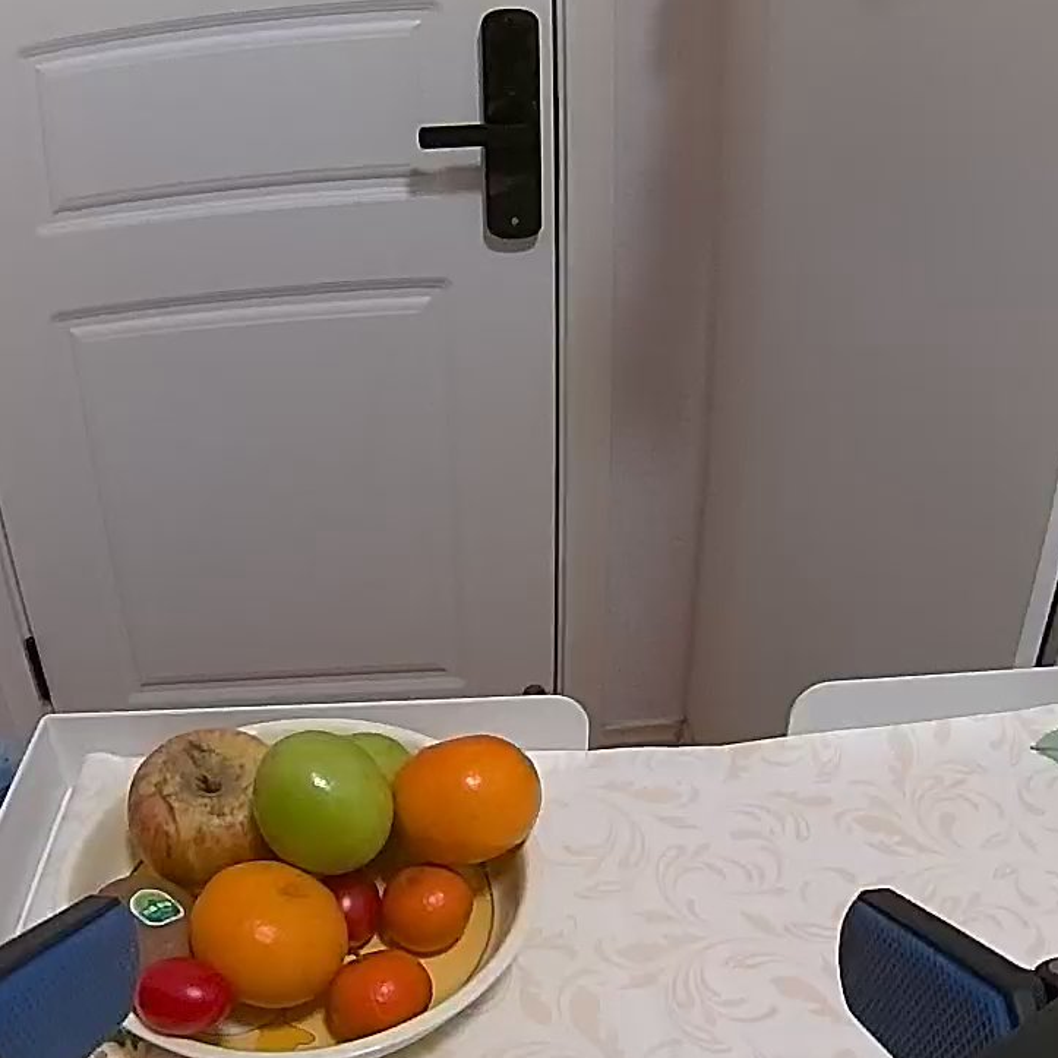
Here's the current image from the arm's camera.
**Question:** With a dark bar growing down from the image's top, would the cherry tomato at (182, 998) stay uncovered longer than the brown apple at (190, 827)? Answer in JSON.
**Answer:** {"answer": "yes"}

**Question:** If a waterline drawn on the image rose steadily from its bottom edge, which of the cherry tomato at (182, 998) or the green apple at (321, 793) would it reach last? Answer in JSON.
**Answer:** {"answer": "the green apple"}

